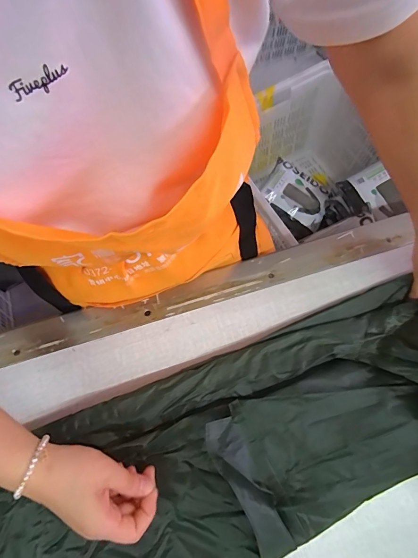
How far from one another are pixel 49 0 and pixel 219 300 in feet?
1.226

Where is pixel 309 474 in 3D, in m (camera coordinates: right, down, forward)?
(0.104, 0.202, 0.354)

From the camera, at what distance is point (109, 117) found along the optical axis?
18.6 cm

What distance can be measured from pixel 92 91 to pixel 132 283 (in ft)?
0.828

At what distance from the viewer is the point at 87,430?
370mm

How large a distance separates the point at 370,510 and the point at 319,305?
0.786 feet

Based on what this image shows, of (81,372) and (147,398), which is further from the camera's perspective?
(81,372)

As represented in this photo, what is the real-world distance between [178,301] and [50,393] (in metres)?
0.199

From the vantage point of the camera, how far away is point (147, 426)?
0.376 meters

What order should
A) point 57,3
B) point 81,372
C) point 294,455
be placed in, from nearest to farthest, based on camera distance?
point 57,3
point 294,455
point 81,372

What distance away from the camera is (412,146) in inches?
12.94

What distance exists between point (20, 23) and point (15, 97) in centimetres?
3.2

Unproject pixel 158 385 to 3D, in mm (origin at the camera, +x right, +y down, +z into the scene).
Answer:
(-57, 122, 390)

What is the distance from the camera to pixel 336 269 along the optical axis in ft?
1.596

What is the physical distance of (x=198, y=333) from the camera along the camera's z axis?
0.459 m

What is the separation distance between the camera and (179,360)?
1.461 ft

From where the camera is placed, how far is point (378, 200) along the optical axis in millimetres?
1058

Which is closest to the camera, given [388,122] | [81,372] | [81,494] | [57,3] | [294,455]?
[57,3]

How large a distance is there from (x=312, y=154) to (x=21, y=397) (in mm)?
1384

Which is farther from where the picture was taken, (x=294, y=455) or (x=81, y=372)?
(x=81, y=372)

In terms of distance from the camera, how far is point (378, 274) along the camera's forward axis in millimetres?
475

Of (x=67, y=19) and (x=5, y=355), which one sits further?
(x=5, y=355)

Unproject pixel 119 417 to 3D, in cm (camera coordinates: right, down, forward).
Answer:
(-9.9, 15.2, 37.7)
